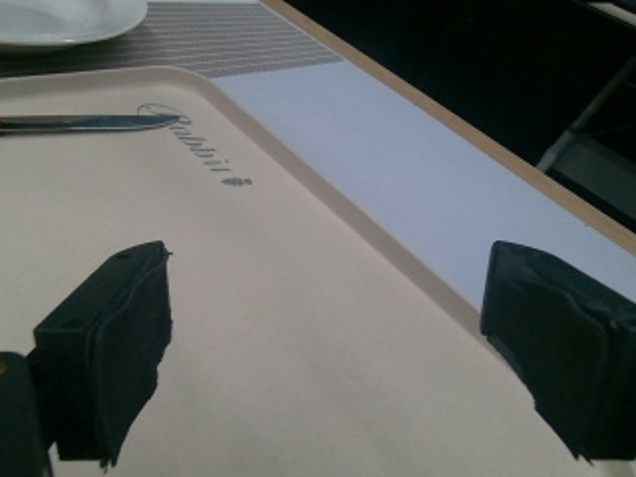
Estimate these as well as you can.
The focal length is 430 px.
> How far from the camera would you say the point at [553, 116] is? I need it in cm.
159.0 centimeters
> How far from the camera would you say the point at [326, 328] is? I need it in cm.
21.6 centimeters
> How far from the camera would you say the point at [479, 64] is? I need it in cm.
158.6 centimeters
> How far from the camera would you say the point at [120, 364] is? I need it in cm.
6.8 centimeters
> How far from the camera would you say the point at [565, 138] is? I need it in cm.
158.1 centimeters
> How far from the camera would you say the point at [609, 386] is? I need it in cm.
6.8 centimeters
